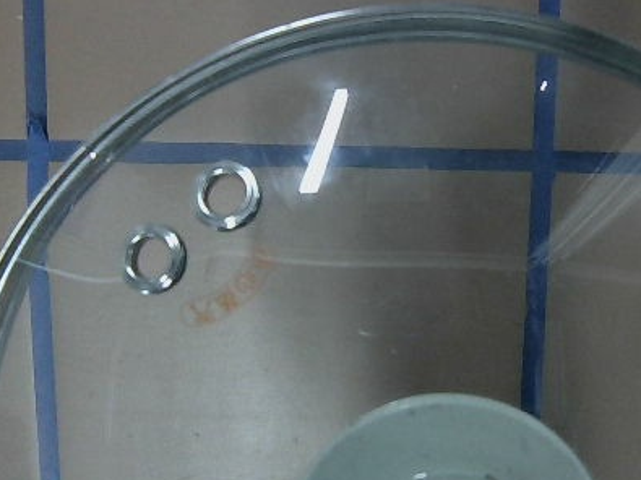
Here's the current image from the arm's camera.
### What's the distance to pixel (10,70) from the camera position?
0.370 m.

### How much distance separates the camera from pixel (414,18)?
0.185 m.

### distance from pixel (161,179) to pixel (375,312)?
0.120 m.

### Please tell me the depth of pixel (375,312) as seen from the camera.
0.362 m.

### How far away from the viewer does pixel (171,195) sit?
0.367 m.

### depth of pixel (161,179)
0.367 m.

